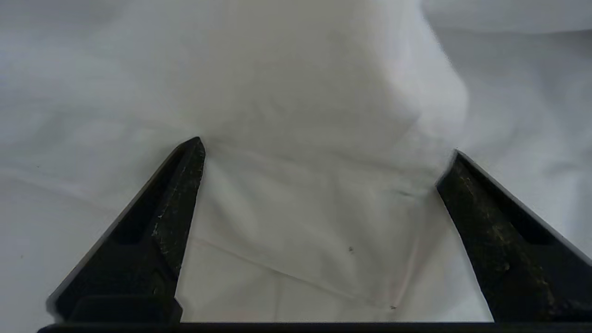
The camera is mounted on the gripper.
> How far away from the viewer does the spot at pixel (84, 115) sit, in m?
0.119m.
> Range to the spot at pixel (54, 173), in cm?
12.4cm.
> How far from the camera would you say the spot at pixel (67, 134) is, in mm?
121mm.
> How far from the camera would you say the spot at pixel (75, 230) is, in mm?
130mm.
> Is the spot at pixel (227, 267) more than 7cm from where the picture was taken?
Yes.
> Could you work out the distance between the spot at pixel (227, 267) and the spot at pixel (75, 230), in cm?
7.1cm.
